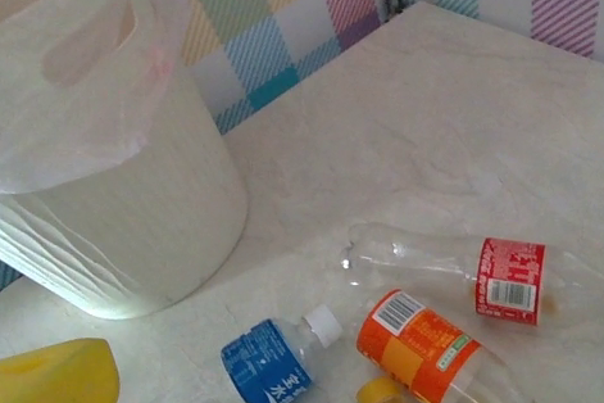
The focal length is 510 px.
Question: If you cut the photo in half but wanted to keep the orange-labelled bottle at (422, 348), which half would you keep, left or right?
[a] left
[b] right
Answer: b

Question: If the arm jogs its gripper a bit to the left in the camera image, does that move it toward or away from the stubby blue-labelled bottle at (266, 372)?
[a] away from
[b] toward
Answer: b

Question: If the orange-labelled bottle at (422, 348) drifted to the left in the image and the stubby blue-labelled bottle at (266, 372) didn't move, would the two get closer horizontally?
[a] yes
[b] no
Answer: a

Question: If a perception system reported the red-labelled bottle at (508, 280)'s side relative to the gripper in the camera view with left and right swapped by a bug, which side would it report, left or right?
[a] right
[b] left
Answer: b

Question: With a dark bar growing down from the image's top, would the red-labelled bottle at (508, 280) stay uncovered longer than the stubby blue-labelled bottle at (266, 372)?
[a] yes
[b] no
Answer: b

Question: Holding the gripper still, which way must the red-labelled bottle at (508, 280) be shifted, left or right as the camera sees it, to end up at the gripper?
[a] left
[b] right
Answer: a

